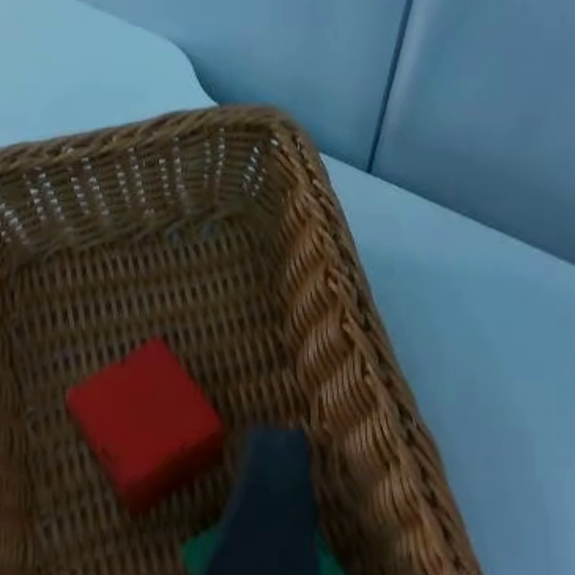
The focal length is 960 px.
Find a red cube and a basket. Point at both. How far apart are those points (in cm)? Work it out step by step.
Red cube: at (152, 427), depth ~ 39.3 cm
Basket: at (191, 227), depth ~ 49.7 cm
Difference in the image plane ~ 8.4 cm
Depth difference = 49.7 - 39.3 = 10.4 cm
Distance = sqrt(difference in the image plane**2 + depth difference**2) = sqrt(8.4**2 + 10.4**2) = 13.4 cm
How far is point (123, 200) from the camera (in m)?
0.484
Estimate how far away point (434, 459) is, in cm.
38.3
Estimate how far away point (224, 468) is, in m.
0.436
